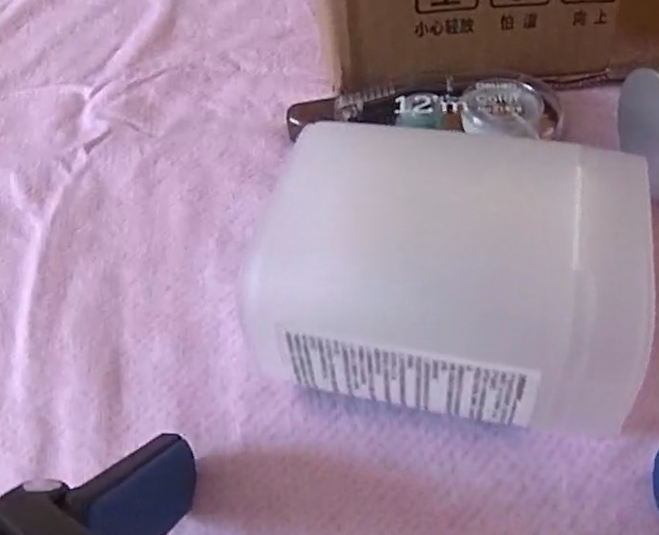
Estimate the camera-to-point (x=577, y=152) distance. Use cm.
15.1
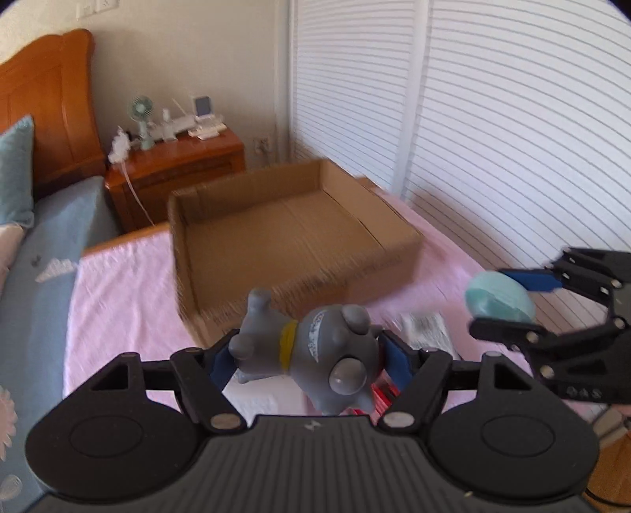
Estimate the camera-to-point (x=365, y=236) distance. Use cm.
39.2
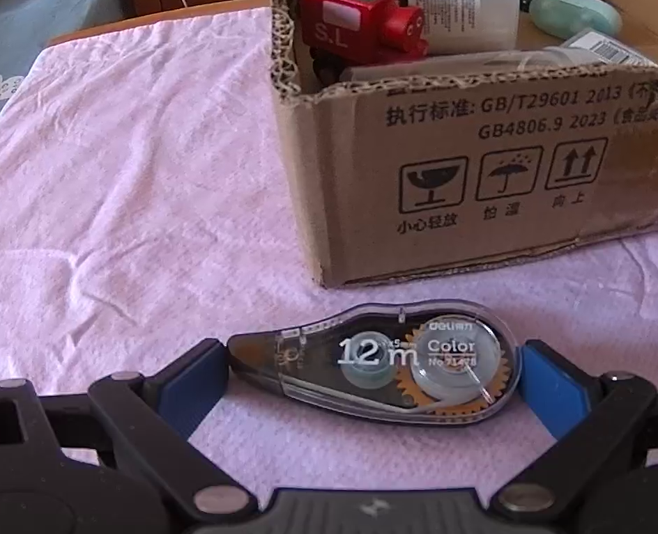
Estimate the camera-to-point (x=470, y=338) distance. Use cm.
14.1
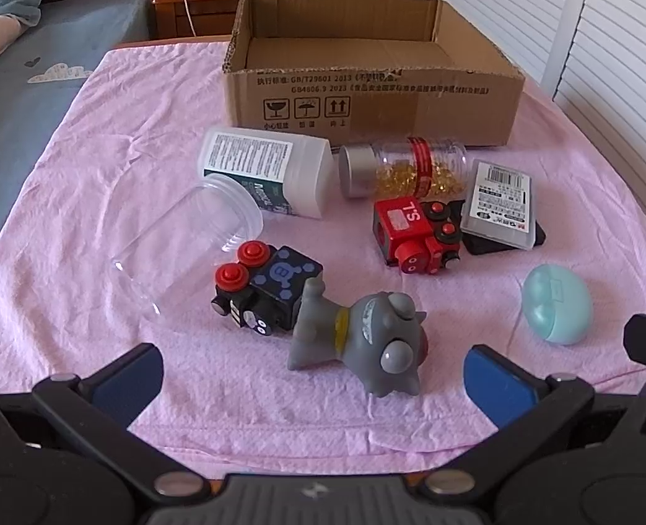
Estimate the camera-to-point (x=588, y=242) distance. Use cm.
33.3
